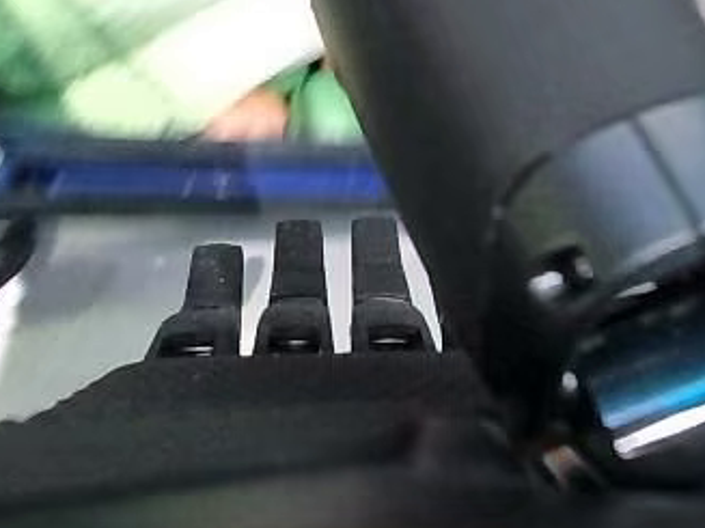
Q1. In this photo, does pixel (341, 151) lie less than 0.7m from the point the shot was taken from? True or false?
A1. True.

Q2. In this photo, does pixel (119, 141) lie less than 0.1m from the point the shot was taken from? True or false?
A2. False.

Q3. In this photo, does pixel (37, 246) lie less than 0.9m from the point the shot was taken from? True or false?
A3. True.

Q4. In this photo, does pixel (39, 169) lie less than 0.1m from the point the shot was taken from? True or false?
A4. False.

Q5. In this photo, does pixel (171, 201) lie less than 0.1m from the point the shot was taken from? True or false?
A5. False.

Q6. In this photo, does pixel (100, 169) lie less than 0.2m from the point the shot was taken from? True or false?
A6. False.

